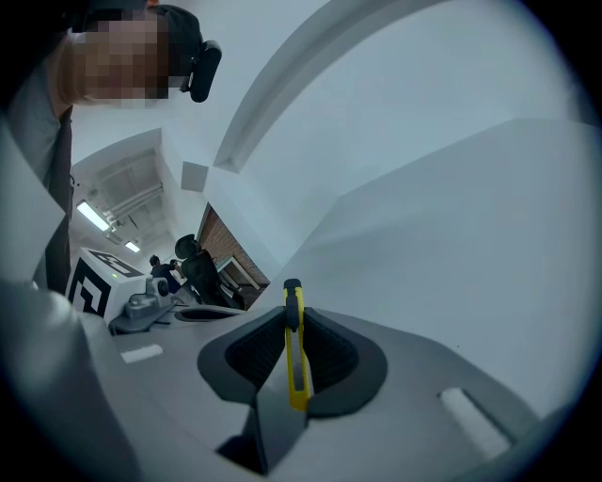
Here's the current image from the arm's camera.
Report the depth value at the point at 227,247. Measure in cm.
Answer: 208.2 cm.
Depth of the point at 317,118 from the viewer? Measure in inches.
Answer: 21.4 in.
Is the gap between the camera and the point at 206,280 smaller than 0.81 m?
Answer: No.
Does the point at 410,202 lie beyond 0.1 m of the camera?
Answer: Yes.
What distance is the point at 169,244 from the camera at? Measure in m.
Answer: 4.557 m.
